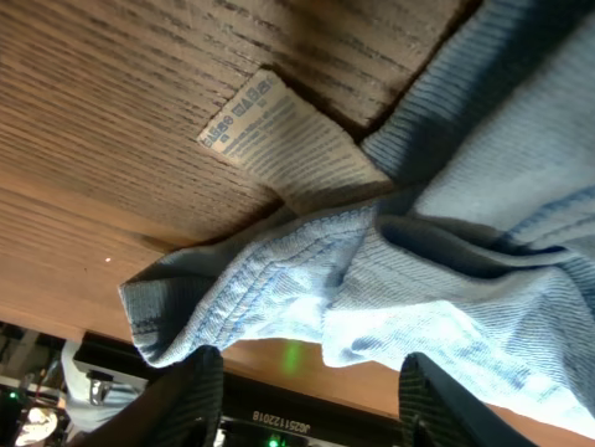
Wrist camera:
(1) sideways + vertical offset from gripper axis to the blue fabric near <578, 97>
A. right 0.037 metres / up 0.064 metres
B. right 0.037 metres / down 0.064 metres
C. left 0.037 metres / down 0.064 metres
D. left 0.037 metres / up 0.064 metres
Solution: A. right 0.037 metres / up 0.064 metres
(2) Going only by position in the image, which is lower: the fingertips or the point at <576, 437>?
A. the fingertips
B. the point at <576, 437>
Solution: B. the point at <576, 437>
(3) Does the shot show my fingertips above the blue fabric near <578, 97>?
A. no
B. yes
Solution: A. no
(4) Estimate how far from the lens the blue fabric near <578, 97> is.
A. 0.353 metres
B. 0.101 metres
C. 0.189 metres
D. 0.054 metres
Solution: D. 0.054 metres
